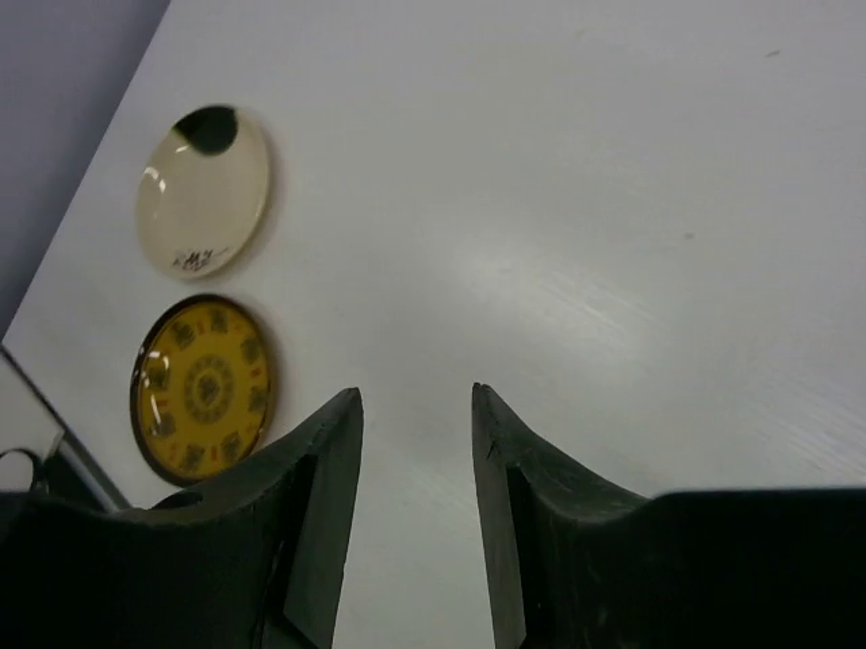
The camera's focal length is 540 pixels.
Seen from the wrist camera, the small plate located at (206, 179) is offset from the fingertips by 18.7 cm left.
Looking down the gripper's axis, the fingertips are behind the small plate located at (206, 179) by 30.5 cm.
